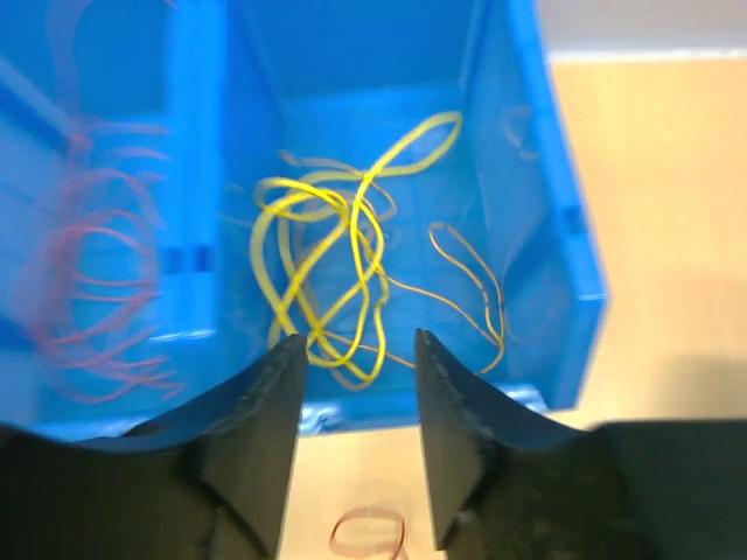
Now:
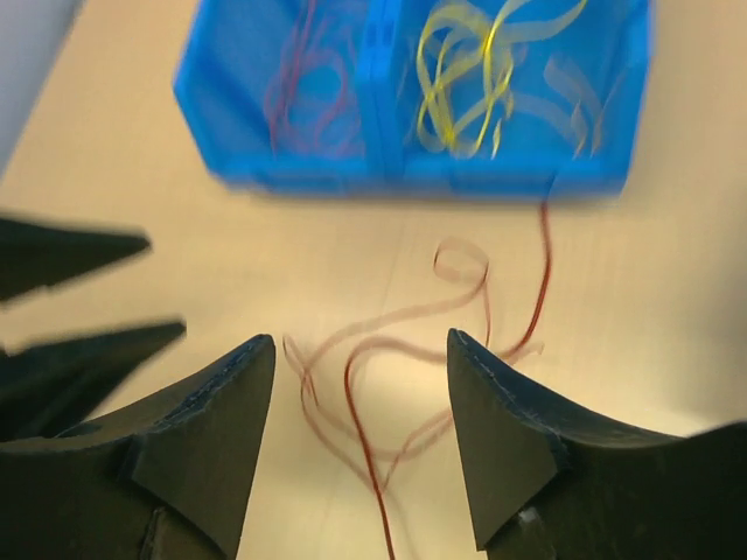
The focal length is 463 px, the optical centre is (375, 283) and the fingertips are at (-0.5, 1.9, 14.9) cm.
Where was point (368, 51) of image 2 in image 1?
[174, 282]
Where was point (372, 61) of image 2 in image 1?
[184, 304]
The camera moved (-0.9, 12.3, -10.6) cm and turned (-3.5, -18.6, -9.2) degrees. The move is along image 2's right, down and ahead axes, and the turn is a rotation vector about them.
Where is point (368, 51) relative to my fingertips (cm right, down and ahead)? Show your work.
Same point in image 1: (174, 282)
Lens distortion: small
Corrected for the turn = (174, 282) rotated by (3.5, 18.6, 9.2) degrees = (339, 237)
Disparity in y = 237 - 51 = 186 px
Pixels from centre = 237 - 283 = -46 px
Depth = (focal length × move down - pixels from centre × move ahead) / disparity = (463 × 12.3 - (-46) × (-10.6)) / 186 = (5694.9 - 487.6) / 186 = 5207.3 / 186 = 28.0 cm
Right of the camera = (x - centre x) × depth / focal length = (368 - 375) × 28.0 / 463 = -0.4 cm
Down from the camera = (y - centre y) × depth / focal length = (51 - 283) × 28.0 / 463 = -14.0 cm
From the fingertips = (right, down, depth) - fingertips = (-0.4, -14.0, 28.0) - (-0.5, 1.9, 14.9) = (0.1, -15.9, 13.1) cm
Between the fingers? no
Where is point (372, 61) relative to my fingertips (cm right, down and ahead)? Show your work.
Same point in image 1: (184, 304)
Lens distortion: small
Corrected for the turn = (184, 304) rotated by (3.5, 18.6, 9.2) degrees = (345, 258)
Disparity in y = 258 - 61 = 197 px
Pixels from centre = 258 - 283 = -25 px
Depth = (focal length × move down - pixels from centre × move ahead) / disparity = (463 × 12.3 - (-25) × (-10.6)) / 197 = (5694.9 - 265) / 197 = 5429.9 / 197 = 27.6 cm
Right of the camera = (x - centre x) × depth / focal length = (372 - 375) × 27.6 / 463 = -0.2 cm
Down from the camera = (y - centre y) × depth / focal length = (61 - 283) × 27.6 / 463 = -13.2 cm
From the fingertips = (right, down, depth) - fingertips = (-0.2, -13.2, 27.6) - (-0.5, 1.9, 14.9) = (0.3, -15.1, 12.7) cm
Between the fingers? no
